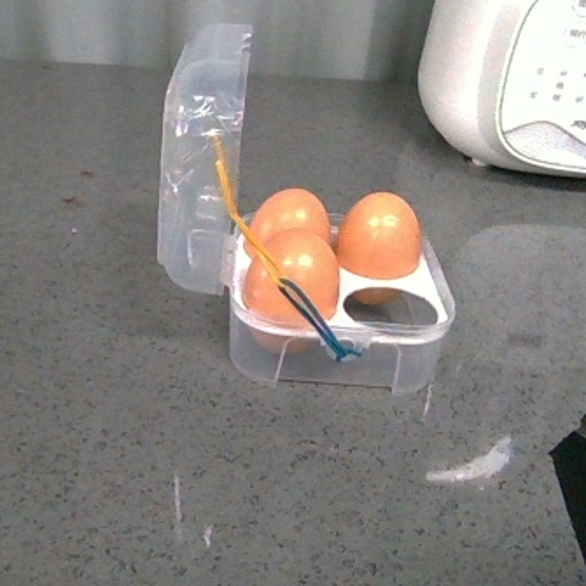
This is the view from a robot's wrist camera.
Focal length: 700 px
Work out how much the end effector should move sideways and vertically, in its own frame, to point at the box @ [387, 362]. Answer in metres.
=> Right 0.069 m, down 0.110 m.
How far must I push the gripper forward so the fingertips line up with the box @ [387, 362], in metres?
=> About 0.172 m.
